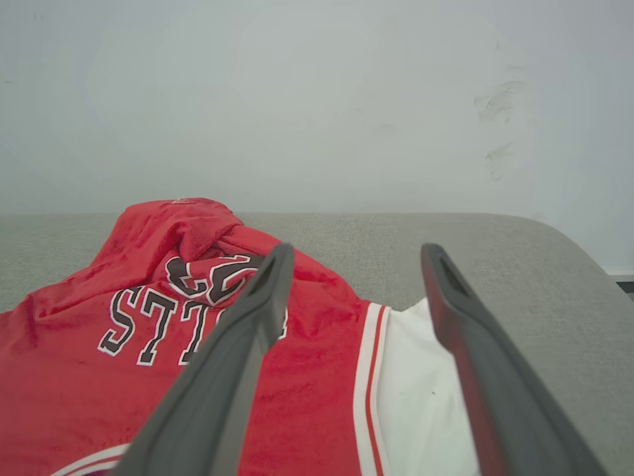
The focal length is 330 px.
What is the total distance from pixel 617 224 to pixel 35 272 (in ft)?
3.299

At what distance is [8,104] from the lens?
0.598m

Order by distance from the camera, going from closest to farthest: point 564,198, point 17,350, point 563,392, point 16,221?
point 563,392
point 17,350
point 16,221
point 564,198

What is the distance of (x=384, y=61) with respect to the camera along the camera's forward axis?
50.4 centimetres

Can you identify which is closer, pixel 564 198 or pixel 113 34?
pixel 113 34

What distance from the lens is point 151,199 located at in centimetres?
68.3

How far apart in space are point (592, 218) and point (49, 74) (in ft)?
3.511

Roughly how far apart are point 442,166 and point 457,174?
3.7 cm

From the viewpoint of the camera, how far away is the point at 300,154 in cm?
60.3

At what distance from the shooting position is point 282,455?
19.9cm

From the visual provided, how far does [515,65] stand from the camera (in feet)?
1.596

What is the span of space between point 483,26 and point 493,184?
0.917 ft

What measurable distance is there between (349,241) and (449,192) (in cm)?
34.4

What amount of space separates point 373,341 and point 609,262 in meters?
0.800

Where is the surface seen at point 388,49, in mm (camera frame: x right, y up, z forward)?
(113, 299, 494)

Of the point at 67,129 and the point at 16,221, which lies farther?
the point at 67,129

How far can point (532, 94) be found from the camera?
0.508 m

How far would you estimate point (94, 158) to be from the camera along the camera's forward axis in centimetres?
64.3

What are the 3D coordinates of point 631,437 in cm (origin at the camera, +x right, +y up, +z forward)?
(21.3, -13.7, 18.8)

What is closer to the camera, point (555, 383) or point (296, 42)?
point (555, 383)

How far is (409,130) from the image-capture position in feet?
1.843

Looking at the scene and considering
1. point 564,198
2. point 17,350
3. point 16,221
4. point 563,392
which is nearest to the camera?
point 563,392

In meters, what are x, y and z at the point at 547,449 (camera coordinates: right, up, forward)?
(0.039, -0.036, 0.050)
